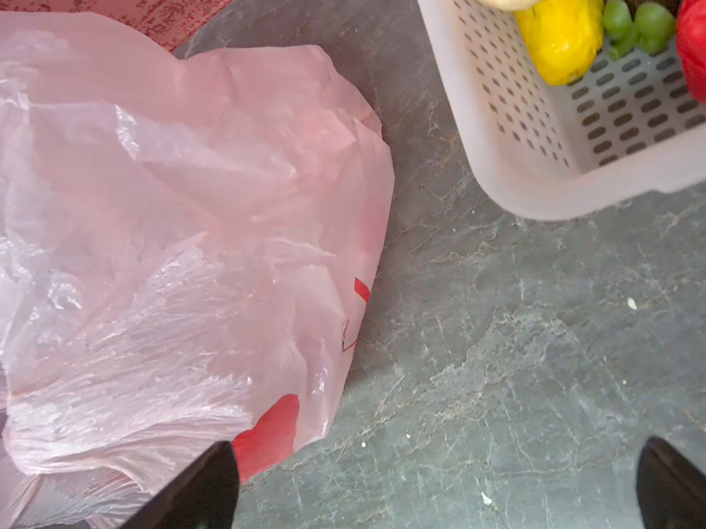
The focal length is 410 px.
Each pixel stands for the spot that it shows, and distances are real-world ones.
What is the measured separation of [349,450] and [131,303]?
19.8 cm

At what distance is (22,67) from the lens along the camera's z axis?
187mm

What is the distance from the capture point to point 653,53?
0.21 metres

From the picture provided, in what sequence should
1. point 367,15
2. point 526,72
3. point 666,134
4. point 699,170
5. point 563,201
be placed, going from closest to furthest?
point 699,170, point 563,201, point 666,134, point 526,72, point 367,15

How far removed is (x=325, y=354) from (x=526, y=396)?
12.2cm

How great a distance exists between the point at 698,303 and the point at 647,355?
0.120 feet

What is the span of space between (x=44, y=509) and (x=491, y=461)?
265mm

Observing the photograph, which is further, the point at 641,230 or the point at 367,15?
the point at 367,15

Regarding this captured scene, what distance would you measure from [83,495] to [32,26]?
0.24 meters

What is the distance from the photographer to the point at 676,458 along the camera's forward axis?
76 millimetres

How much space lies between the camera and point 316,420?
0.24 metres

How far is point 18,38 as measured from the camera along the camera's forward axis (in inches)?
7.68

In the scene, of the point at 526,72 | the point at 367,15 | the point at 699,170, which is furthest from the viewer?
the point at 367,15

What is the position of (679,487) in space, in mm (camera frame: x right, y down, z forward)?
(62, 40, 71)

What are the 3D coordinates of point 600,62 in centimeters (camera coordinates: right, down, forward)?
(15.4, -11.9, 22.7)

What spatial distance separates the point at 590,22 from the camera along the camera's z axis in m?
0.20

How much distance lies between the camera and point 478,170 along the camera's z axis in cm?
16.6

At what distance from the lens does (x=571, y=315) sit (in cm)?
22.9

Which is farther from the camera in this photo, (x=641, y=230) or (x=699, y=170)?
(x=641, y=230)

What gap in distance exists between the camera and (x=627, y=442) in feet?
0.67

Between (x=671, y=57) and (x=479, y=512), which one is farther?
(x=479, y=512)

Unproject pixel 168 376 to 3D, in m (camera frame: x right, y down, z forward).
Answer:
(-0.068, 0.039, 0.178)

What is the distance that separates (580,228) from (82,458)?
0.26m
